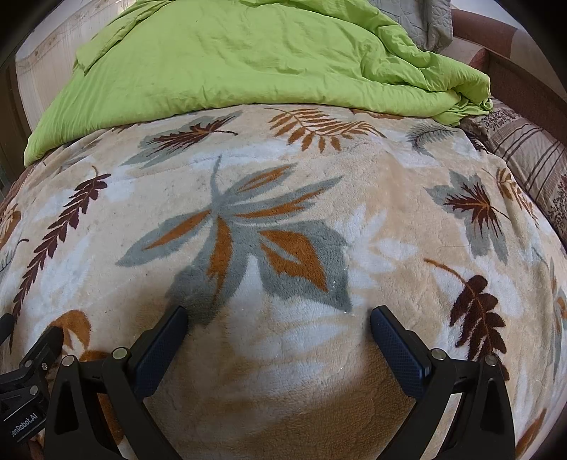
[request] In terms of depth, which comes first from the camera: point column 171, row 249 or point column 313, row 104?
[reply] Point column 171, row 249 is closer.
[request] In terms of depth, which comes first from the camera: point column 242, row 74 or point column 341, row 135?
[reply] Point column 341, row 135 is closer.
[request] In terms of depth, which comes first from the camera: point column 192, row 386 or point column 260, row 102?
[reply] Point column 192, row 386 is closer.
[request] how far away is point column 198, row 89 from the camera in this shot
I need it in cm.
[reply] That's 27.7cm.
